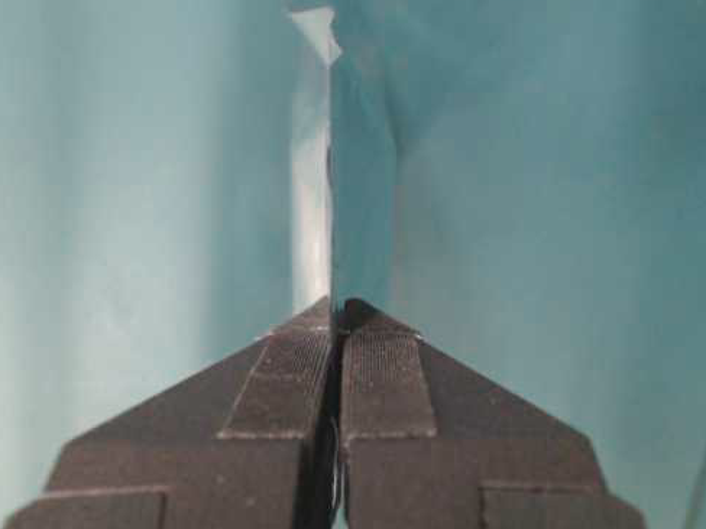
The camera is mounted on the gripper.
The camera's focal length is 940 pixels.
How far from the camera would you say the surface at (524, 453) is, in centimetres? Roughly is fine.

9 centimetres

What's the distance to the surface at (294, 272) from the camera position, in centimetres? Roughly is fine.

32 centimetres

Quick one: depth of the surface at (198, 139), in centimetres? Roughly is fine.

30 centimetres

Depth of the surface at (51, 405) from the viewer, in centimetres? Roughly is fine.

34 centimetres

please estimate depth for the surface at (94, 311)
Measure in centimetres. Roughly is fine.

33 centimetres

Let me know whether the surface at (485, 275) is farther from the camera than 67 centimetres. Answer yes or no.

no

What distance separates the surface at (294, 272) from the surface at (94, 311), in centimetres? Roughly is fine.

7 centimetres

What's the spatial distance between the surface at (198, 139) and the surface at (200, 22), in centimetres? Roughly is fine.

4 centimetres

